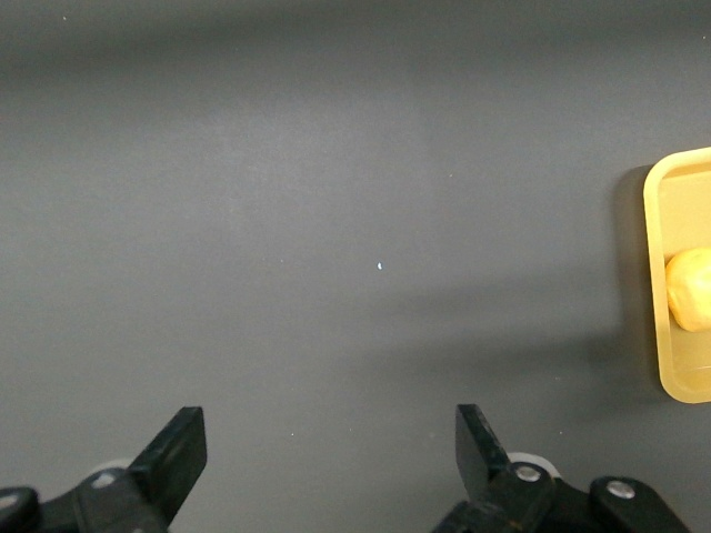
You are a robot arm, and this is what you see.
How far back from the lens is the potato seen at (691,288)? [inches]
16in.
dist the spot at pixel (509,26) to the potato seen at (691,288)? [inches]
13in.
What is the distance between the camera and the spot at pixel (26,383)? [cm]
49cm.
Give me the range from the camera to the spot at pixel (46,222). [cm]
47cm.
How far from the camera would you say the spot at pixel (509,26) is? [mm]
439mm.
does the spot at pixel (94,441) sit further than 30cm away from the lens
Yes.
